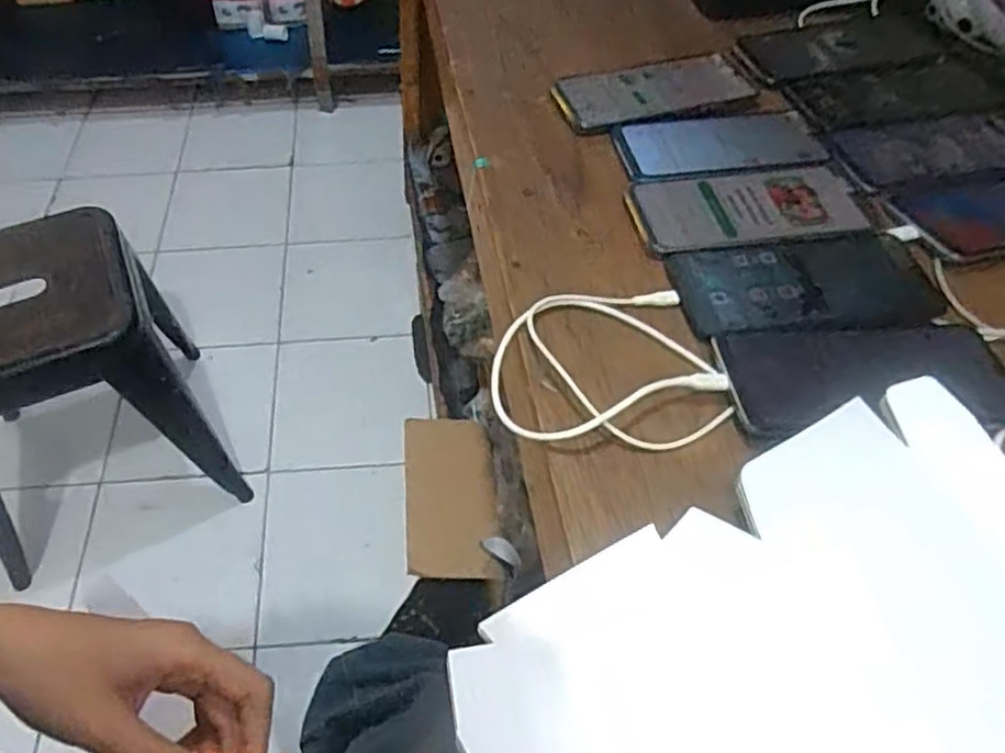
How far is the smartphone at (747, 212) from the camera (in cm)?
54.4
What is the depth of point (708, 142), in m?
0.592
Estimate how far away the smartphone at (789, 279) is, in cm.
49.2
